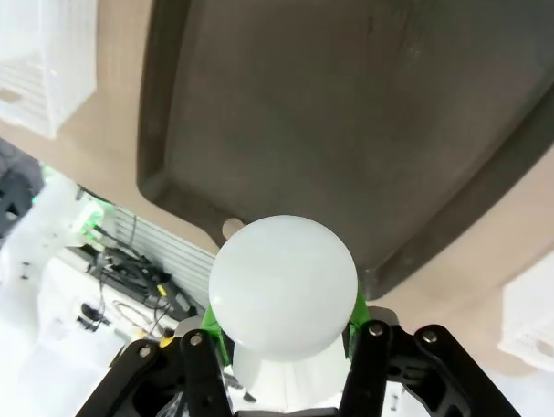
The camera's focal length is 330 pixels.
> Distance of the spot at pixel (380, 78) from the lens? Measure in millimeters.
That's 206 mm.
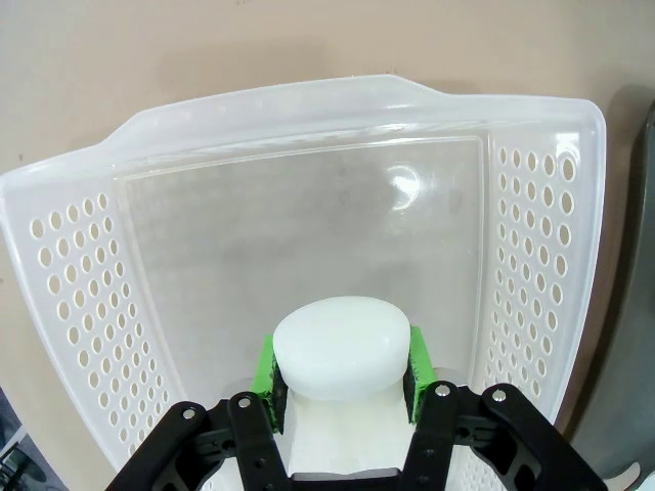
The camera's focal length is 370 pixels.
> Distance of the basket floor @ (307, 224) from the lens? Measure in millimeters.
That's 176 mm.
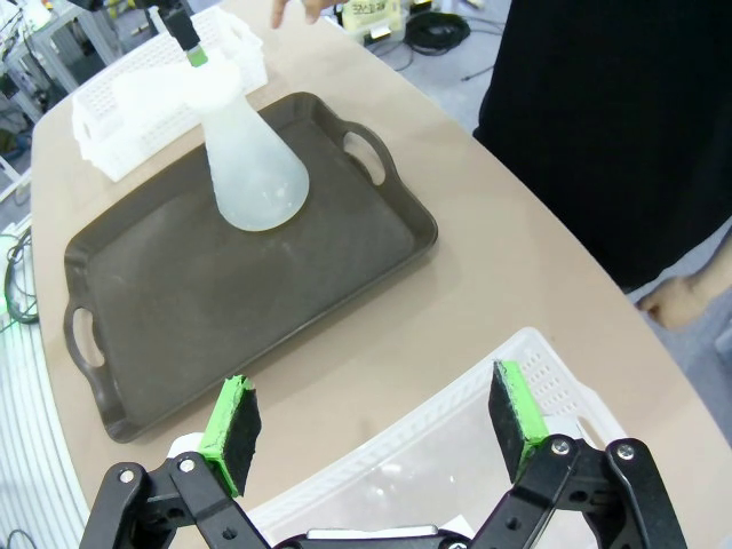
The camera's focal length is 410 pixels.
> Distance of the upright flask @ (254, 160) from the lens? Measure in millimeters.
That's 360 mm.
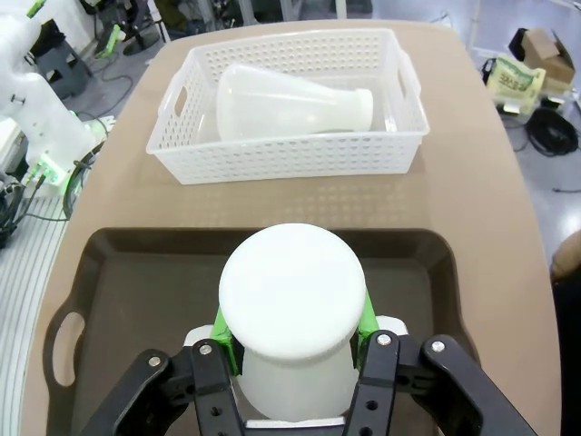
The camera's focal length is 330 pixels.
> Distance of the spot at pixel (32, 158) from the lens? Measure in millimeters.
That's 584 mm.
